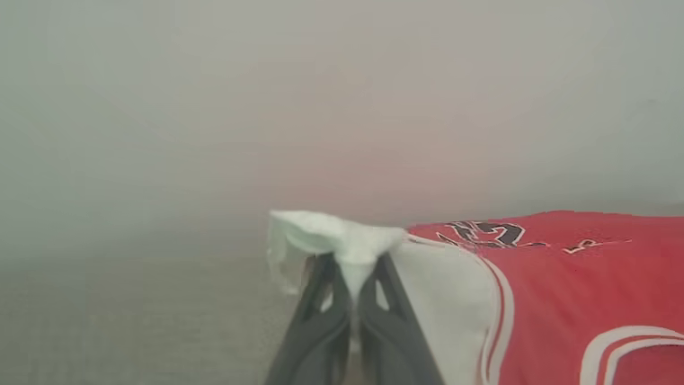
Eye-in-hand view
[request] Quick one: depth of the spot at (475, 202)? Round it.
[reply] about 56 cm
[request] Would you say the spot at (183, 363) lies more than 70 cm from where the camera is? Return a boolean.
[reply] false
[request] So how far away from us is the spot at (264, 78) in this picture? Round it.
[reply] about 43 cm
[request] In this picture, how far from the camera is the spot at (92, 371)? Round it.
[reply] about 27 cm
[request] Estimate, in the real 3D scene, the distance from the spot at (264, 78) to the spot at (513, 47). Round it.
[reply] about 26 cm
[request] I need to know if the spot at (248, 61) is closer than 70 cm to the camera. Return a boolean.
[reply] true
